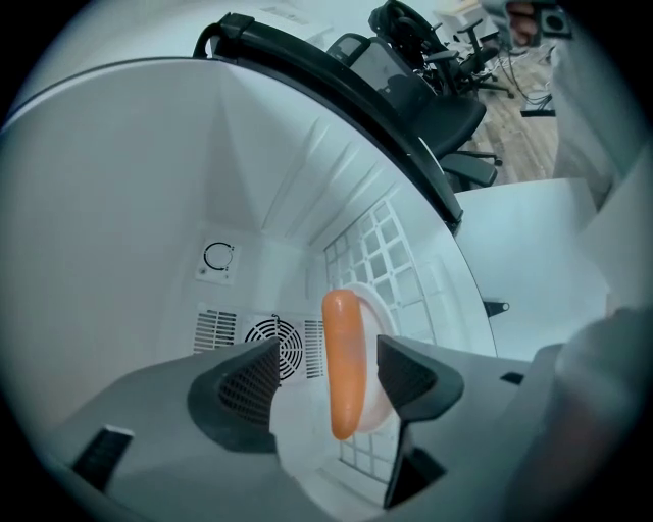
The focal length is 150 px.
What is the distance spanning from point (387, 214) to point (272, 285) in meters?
0.193

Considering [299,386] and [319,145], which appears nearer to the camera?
[319,145]

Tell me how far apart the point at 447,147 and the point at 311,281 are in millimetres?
927

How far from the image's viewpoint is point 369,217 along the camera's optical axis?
0.213 metres

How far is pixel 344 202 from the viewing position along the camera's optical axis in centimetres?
20.3

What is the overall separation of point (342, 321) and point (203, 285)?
17.9 cm

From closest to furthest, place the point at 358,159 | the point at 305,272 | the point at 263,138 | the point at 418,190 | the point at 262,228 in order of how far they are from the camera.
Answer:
the point at 263,138
the point at 358,159
the point at 418,190
the point at 262,228
the point at 305,272

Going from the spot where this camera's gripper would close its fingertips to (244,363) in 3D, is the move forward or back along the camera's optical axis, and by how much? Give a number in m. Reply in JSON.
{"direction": "back", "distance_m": 0.056}

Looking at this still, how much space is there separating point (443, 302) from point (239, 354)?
311 millimetres

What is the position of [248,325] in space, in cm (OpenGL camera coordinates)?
(-10.1, -8.3, -17.6)

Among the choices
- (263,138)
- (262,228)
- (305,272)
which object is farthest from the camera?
(305,272)

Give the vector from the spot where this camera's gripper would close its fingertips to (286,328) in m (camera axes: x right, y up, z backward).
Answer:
(-0.066, -0.041, -0.092)

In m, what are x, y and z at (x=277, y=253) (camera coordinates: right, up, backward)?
(-0.085, 0.014, -0.251)

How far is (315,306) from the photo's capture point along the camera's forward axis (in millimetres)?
253

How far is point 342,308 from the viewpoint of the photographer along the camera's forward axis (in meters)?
0.162

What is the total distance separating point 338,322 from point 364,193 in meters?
0.165

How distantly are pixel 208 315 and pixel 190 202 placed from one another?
134 mm

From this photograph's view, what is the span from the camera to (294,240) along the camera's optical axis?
262 mm

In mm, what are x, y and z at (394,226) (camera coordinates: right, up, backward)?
(81, 42, -175)

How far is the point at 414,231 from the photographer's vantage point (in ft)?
0.854

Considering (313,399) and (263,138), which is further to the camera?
(313,399)

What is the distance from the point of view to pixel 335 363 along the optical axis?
0.144 meters

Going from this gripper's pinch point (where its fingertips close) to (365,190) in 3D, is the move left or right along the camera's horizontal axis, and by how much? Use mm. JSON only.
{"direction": "right", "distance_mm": 42}

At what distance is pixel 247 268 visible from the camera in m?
0.212

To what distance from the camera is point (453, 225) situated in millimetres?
272

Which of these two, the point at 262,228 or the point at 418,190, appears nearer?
the point at 418,190

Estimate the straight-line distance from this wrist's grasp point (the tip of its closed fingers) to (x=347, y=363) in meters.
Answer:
0.061
